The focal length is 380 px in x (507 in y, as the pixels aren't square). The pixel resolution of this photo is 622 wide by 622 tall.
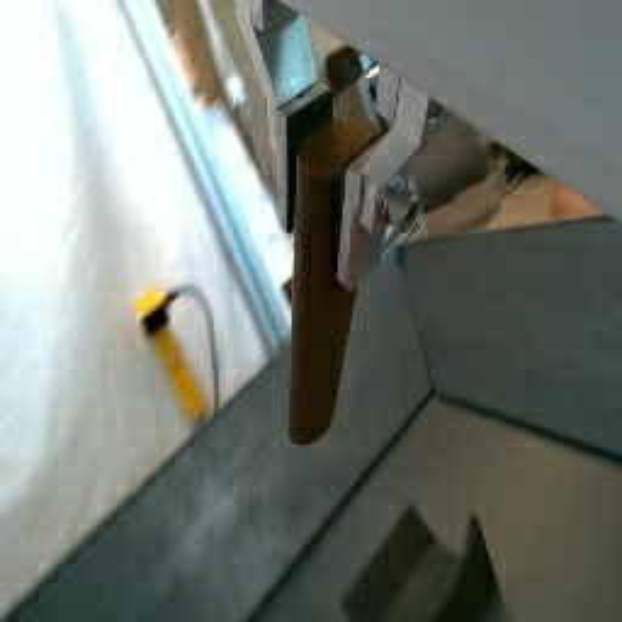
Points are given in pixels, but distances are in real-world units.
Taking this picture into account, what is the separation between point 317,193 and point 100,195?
59.4 cm

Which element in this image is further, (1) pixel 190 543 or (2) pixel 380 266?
(2) pixel 380 266

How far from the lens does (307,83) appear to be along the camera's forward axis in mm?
123

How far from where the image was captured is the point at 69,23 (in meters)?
0.583

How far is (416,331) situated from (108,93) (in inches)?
23.56

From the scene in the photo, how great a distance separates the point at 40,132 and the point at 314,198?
62.5cm

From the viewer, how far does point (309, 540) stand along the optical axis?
1.730 ft

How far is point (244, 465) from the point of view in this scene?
0.569m

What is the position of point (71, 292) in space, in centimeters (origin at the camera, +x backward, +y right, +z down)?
(-58.6, -36.1, -2.5)

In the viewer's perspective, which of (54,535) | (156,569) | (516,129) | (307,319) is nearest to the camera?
(516,129)

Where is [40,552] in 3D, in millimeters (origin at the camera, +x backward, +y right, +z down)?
(-560, -392, 266)

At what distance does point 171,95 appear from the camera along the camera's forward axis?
63.0 cm

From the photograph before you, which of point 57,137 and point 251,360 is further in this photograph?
point 251,360

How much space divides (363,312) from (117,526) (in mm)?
465

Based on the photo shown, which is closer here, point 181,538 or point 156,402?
point 181,538

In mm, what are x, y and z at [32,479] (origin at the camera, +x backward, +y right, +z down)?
(-558, -401, 185)

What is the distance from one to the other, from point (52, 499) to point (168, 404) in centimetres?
19.9

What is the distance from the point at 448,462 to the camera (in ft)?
1.697

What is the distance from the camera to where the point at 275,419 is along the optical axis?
60.4 cm

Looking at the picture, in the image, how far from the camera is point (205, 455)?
1.882ft

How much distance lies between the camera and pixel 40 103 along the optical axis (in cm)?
56.7

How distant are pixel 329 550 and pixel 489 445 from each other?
0.239 m

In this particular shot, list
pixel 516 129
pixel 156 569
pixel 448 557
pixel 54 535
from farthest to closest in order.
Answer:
pixel 54 535 > pixel 156 569 > pixel 448 557 > pixel 516 129
